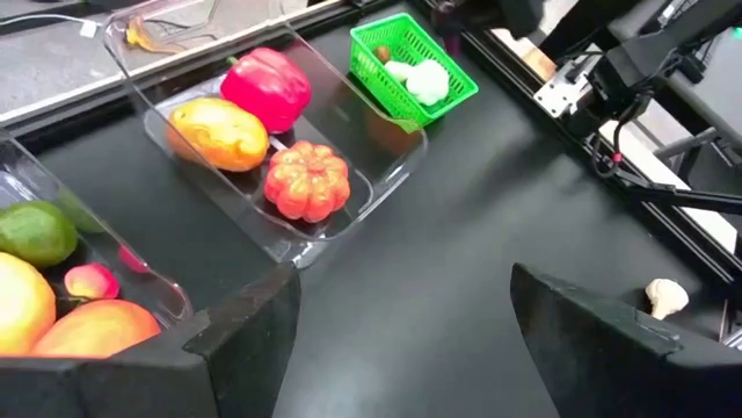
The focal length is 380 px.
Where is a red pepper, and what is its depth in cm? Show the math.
Pixel: (267, 86)
Edge pixels: (236, 61), (300, 112)
Size in pixels = √((300 - 236)² + (112 - 61)²) = 82 px
Real size ≈ 7.7 cm
Depth = focal length · real size / size in pixels = 380 · 7.7 / 82 = 35.7 cm
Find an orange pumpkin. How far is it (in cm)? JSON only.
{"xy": [306, 180], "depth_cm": 34.2}
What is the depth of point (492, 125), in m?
0.574
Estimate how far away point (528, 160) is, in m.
0.568
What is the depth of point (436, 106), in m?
0.533
